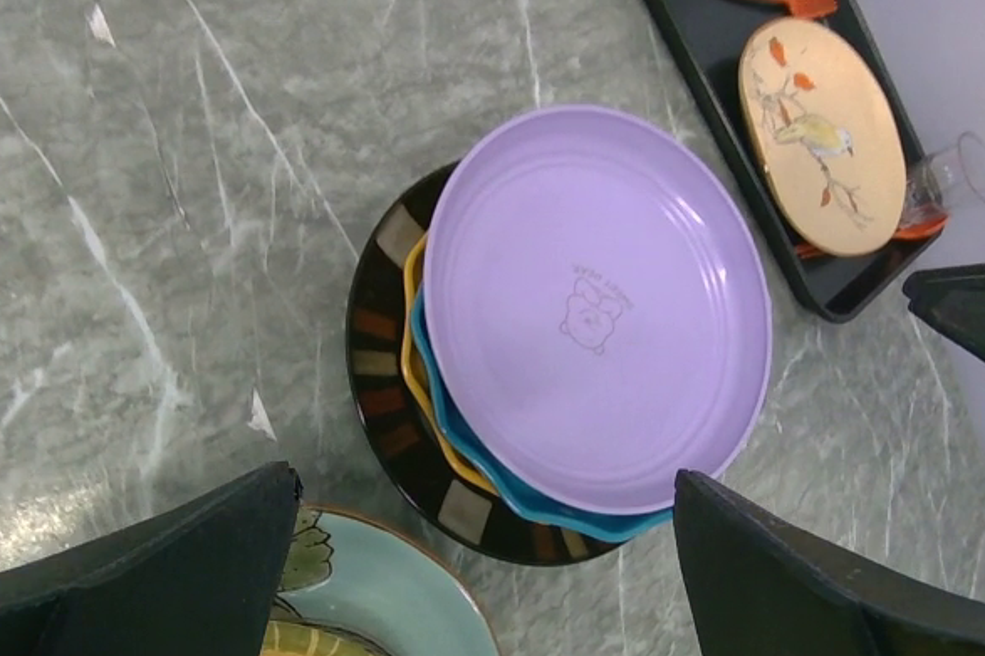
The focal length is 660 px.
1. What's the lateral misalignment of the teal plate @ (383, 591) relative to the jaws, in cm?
left: 4.7
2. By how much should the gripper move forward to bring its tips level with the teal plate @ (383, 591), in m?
0.032
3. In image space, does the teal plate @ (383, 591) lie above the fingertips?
no
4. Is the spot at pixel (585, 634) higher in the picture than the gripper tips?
no
